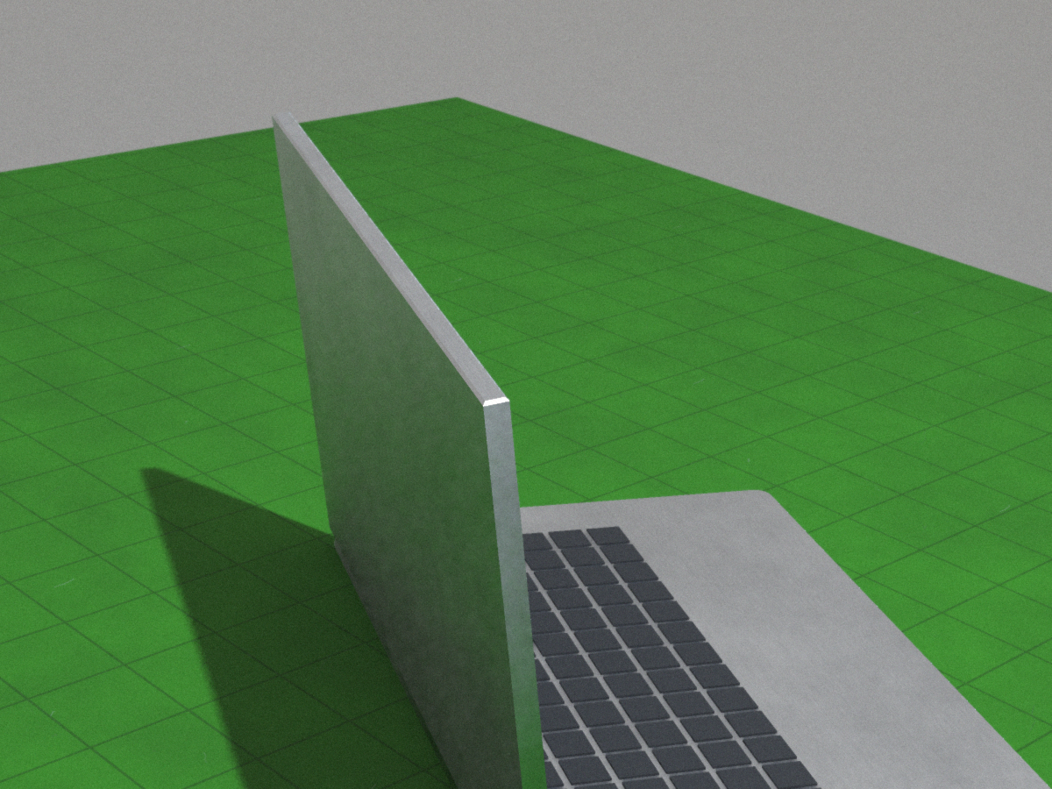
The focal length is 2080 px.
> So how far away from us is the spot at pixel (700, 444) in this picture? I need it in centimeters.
111.3
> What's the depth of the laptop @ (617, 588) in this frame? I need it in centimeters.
92.3
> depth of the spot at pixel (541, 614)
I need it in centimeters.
89.7
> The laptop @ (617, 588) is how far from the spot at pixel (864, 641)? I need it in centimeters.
11.1
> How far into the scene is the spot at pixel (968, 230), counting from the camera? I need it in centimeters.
370.9
